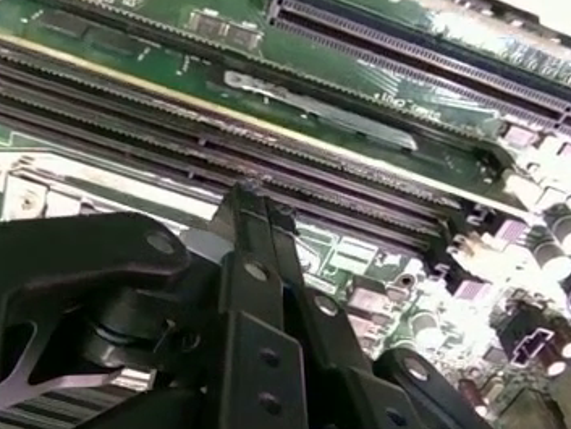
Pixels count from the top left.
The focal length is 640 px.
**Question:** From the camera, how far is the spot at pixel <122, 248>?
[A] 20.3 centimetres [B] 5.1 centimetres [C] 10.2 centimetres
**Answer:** C

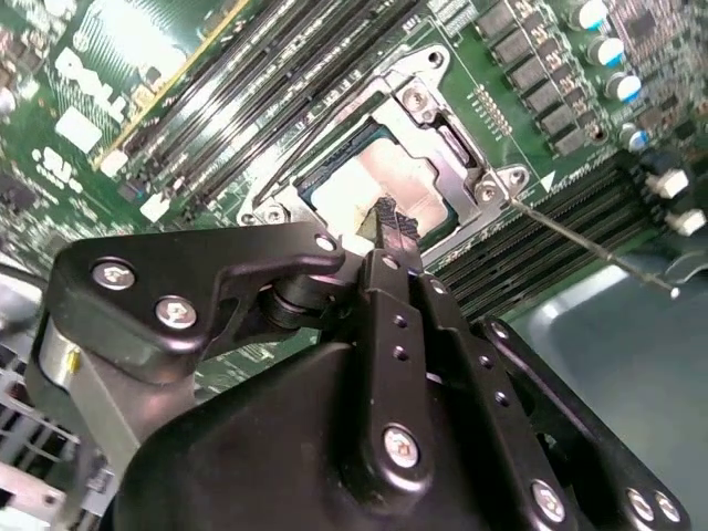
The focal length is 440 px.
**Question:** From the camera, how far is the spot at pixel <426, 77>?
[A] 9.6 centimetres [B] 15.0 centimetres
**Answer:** B

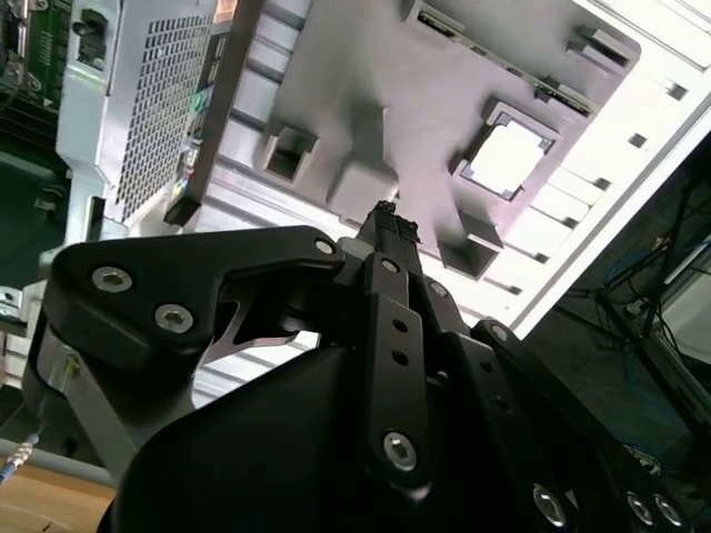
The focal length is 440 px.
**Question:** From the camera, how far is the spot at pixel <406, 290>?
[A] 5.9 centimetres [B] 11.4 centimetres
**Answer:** B

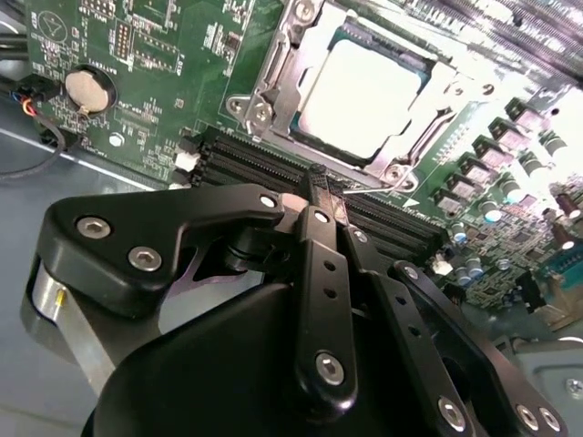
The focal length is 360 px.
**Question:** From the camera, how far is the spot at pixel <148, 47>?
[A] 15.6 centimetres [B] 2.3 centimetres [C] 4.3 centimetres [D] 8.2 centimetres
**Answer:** A

